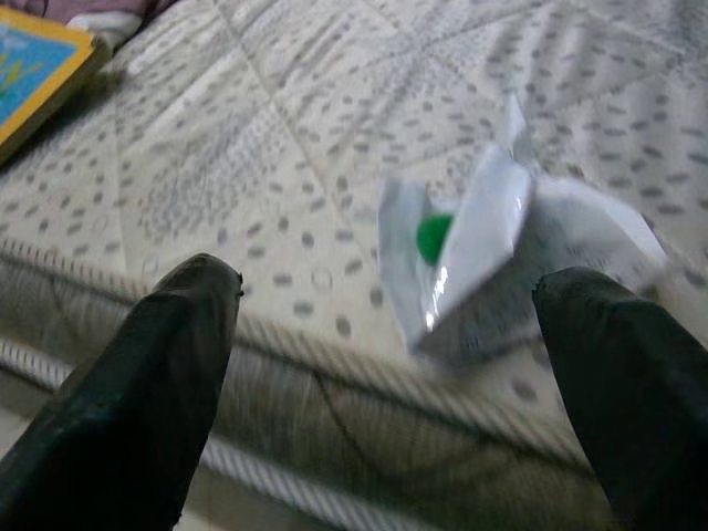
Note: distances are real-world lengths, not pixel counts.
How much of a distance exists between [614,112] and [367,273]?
0.487 feet

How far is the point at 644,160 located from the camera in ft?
0.64

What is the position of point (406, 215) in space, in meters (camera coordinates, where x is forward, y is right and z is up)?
(0.184, 0.022, 0.019)

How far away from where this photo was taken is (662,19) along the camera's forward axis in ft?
0.86

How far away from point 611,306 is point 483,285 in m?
0.06

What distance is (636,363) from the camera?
6.6 centimetres

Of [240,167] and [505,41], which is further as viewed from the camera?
[505,41]

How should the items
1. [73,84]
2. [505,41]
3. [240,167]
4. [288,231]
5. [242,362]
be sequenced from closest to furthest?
[242,362], [288,231], [240,167], [505,41], [73,84]

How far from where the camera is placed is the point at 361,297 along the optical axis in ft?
0.58

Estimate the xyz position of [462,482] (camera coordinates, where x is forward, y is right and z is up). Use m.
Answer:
(0.149, 0.037, -0.073)

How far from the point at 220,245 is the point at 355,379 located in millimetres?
95

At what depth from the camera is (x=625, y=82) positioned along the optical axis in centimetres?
23.2

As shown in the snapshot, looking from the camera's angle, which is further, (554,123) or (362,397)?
(554,123)

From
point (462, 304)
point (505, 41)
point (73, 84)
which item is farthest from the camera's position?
point (73, 84)

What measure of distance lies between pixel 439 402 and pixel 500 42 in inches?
9.17

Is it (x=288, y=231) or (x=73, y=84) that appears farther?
(x=73, y=84)

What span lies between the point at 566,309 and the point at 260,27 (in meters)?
0.36

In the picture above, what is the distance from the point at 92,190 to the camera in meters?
0.26

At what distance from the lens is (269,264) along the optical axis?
0.20 meters

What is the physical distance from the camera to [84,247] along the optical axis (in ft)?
0.76

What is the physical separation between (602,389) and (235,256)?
162mm

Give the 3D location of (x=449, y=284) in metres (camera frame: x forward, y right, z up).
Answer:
(0.134, 0.029, -0.007)

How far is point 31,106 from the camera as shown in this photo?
301mm
